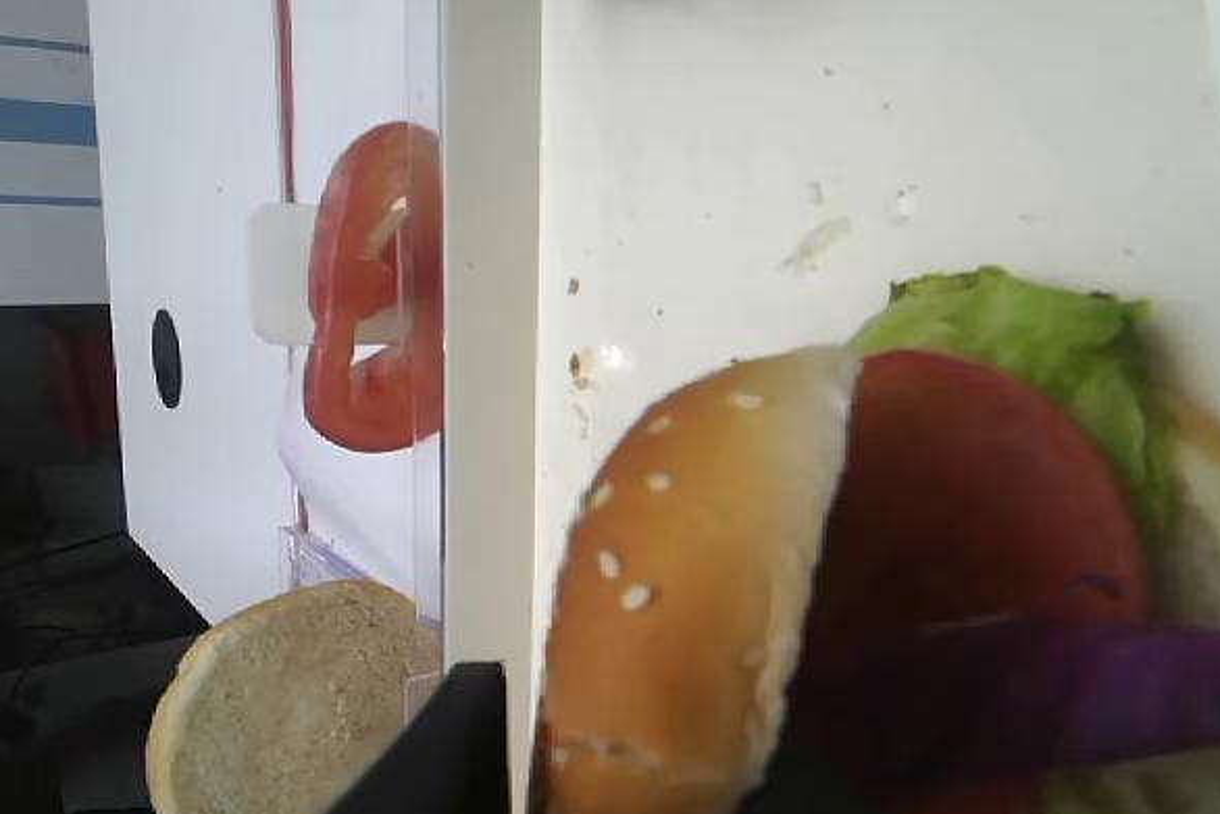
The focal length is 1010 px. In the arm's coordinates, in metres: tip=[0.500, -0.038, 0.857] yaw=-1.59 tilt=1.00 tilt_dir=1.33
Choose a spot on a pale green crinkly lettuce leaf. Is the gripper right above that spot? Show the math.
Pale green crinkly lettuce leaf: at (1066, 340)
Spot straight below the gripper: (851, 669)
Error right in the picture: about 0.012 m
Error up in the picture: about 0.045 m
Picture right, in the arm's axes = (cos(yaw), sin(yaw)) = (cos(-1.59), sin(-1.59)) = (-0.019, -1.000)
Picture up, in the arm's axes = (-sin(yaw), cos(yaw)) = (1.000, -0.019)
Move = error right * picture right + error up * picture up = 0.012 * (-0.019, -1.000) + 0.045 * (1.000, -0.019) = (0.045, -0.013) m
New position = tip + move = (0.500, -0.038) + (0.045, -0.013) = (0.545, -0.051) m
Distance to move = sqrt(0.045^2 + (-0.013)^2) = 0.047 m
Lined up (within 0.02 m)? 0.047 >= 0.02, so no
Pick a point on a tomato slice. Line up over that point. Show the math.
Tomato slice: at (979, 500)
Spot straight below the gripper: (851, 669)
Error right in the picture: about 0.012 m
Error up in the picture: about 0.025 m
Picture right, in the arm's axes = (cos(yaw), sin(yaw)) = (cos(-1.59), sin(-1.59)) = (-0.019, -1.000)
Picture up, in the arm's axes = (-sin(yaw), cos(yaw)) = (1.000, -0.019)
Move = error right * picture right + error up * picture up = 0.012 * (-0.019, -1.000) + 0.025 * (1.000, -0.019) = (0.025, -0.012) m
New position = tip + move = (0.500, -0.038) + (0.025, -0.012) = (0.525, -0.050) m
Distance to move = sqrt(0.025^2 + (-0.012)^2) = 0.028 m
Lined up to begin with (within 0.02 m)? 0.028 >= 0.02, so no
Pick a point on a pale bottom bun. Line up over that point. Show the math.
Pale bottom bun: at (280, 704)
Spot straight below the gripper: (851, 669)
Error right in the picture: about -0.192 m
Error up in the picture: about -0.073 m
Picture right, in the arm's axes = (cos(yaw), sin(yaw)) = (cos(-1.59), sin(-1.59)) = (-0.019, -1.000)
Picture up, in the arm's axes = (-sin(yaw), cos(yaw)) = (1.000, -0.019)
Move = error right * picture right + error up * picture up = -0.192 * (-0.019, -1.000) + (-0.073) * (1.000, -0.019) = (-0.069, 0.193) m
New position = tip + move = (0.500, -0.038) + (-0.069, 0.193) = (0.431, 0.155) m
Distance to move = sqrt((-0.069)^2 + 0.193^2) = 0.205 m
Lined up to begin with (within 0.02 m)? 0.205 >= 0.02, so no
